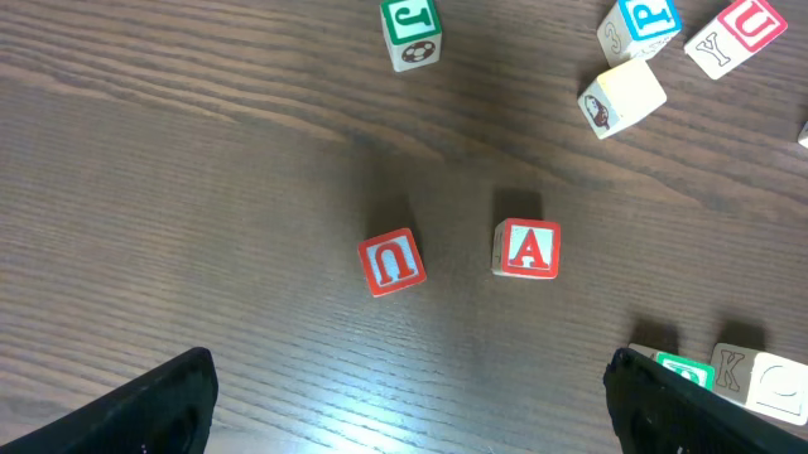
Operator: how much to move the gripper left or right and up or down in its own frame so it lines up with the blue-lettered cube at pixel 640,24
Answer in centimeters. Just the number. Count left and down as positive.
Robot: (-13.4, -7.4)
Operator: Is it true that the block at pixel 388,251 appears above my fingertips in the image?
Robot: yes
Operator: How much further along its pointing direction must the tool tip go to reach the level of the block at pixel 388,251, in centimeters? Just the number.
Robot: 11.9
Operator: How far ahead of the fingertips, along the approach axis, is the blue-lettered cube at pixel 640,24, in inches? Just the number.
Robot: 7.5
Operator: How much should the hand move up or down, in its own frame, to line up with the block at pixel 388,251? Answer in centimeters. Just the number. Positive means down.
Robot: 3.5
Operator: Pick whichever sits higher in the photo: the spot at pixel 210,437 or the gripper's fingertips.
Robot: the gripper's fingertips
